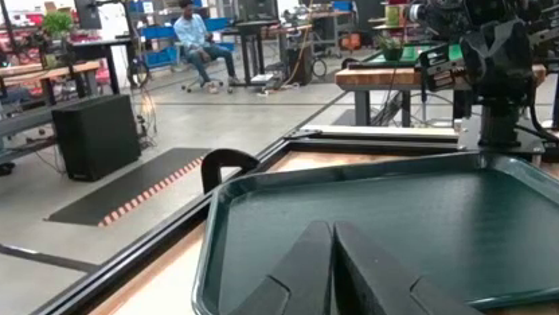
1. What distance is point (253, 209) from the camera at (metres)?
roughly 0.601 metres
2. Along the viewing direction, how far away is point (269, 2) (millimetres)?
roughly 5655 millimetres
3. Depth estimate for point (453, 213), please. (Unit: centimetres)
roughly 52.6 centimetres
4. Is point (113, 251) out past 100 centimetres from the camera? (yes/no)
yes
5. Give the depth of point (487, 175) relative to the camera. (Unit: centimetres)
roughly 62.6 centimetres
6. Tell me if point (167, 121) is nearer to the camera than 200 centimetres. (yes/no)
no
